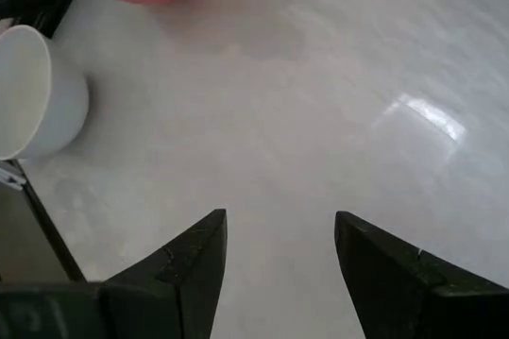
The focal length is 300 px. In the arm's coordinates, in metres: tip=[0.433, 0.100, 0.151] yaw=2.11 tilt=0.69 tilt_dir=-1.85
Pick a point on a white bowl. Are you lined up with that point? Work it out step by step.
White bowl: at (30, 93)
Spot straight below the gripper: (357, 215)
Gap right in the image ≈ -0.388 m
Gap up in the image ≈ 0.150 m
Image right, in the arm's axes = (cos(yaw), sin(yaw)) = (cos(2.11), sin(2.11)) = (-0.513, 0.858)
Image up, in the arm's axes = (-sin(yaw), cos(yaw)) = (-0.858, -0.513)
Move = gap right × image right + gap up × image up = -0.388 × (-0.513, 0.858) + 0.150 × (-0.858, -0.513) = (0.070, -0.410) m
New position = tip + move = (0.433, 0.100) + (0.070, -0.410) = (0.503, -0.310) m
Distance to move = √(0.070² + (-0.410)²) = 0.416 m
Lined up (within 0.02 m)? 0.416 ≥ 0.02, so no
